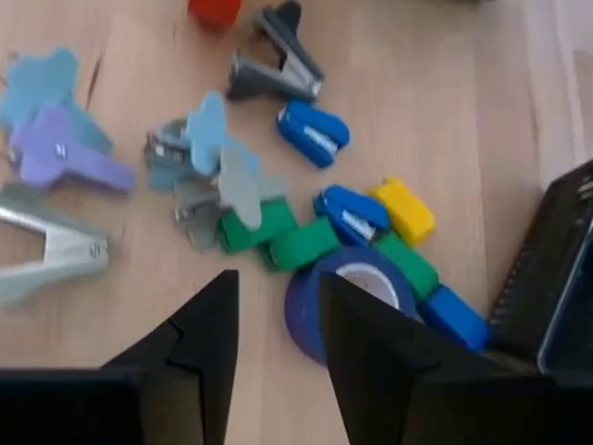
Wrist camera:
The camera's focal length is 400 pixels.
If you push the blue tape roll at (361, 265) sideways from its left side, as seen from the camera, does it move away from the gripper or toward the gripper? away from the gripper
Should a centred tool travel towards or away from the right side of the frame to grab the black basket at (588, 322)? towards
